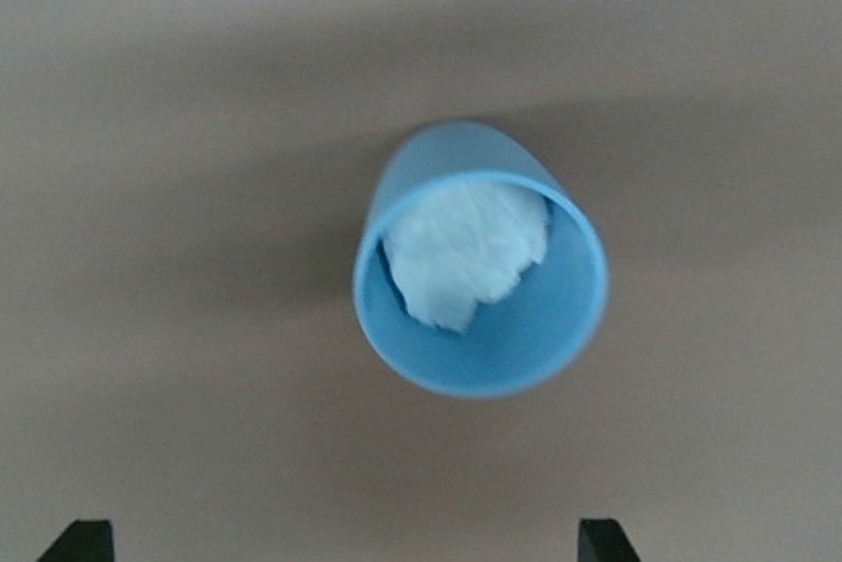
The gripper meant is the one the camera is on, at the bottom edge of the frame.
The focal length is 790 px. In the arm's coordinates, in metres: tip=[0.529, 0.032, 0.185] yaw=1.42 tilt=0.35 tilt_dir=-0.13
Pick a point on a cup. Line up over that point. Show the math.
Cup: pixel (528, 333)
Spot straight below the gripper: (363, 281)
Gap right in the picture ≈ 0.059 m
Gap up in the picture ≈ -0.026 m
Picture right, in the arm's axes = (cos(yaw), sin(yaw)) = (cos(1.42), sin(1.42)) = (0.150, 0.989)
Picture up, in the arm's axes = (-sin(yaw), cos(yaw)) = (-0.989, 0.150)
Move = gap right × picture right + gap up × picture up = 0.059 × (0.150, 0.989) + (-0.026) × (-0.989, 0.150) = (0.035, 0.054) m
New position = tip + move = (0.529, 0.032) + (0.035, 0.054) = (0.564, 0.086) m
Length of the move = √(0.035² + 0.054²) = 0.064 m
Lined up before moving (within 0.02 m)? 0.064 ≥ 0.02, so no
